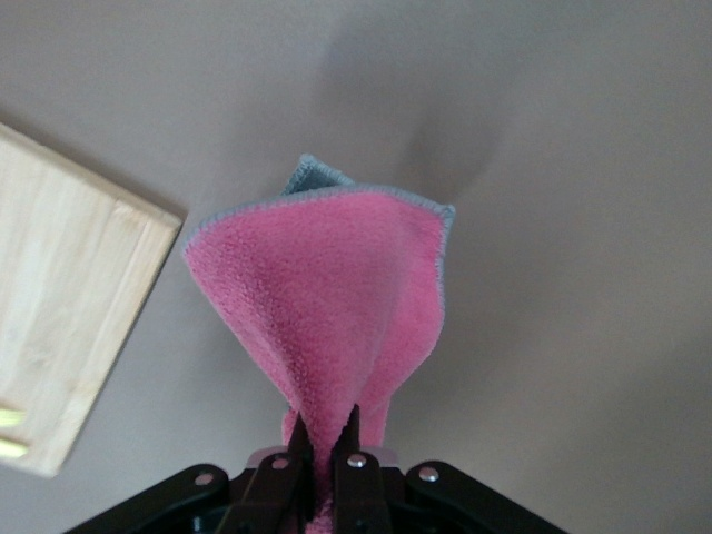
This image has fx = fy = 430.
[request] the camera and the cloth at pixel x=334, y=300 less than 6 centimeters apart?
[reply] nope
[request] the camera and the spot at pixel x=68, y=122 less than 70 centimeters apart?
[reply] yep
[request] the camera and the spot at pixel x=210, y=249 less than 30 centimeters apart?
[reply] yep
[request] the camera and the spot at pixel x=312, y=305 less than 11 centimeters apart?
[reply] nope
[request] the camera and the spot at pixel x=444, y=126 less than 60 centimeters apart?
[reply] yep
[request] the camera and the spot at pixel x=269, y=31 less than 39 centimeters apart?
[reply] yep
[request] Find the depth of the spot at pixel x=518, y=385.
[reply] roughly 39.6 centimeters
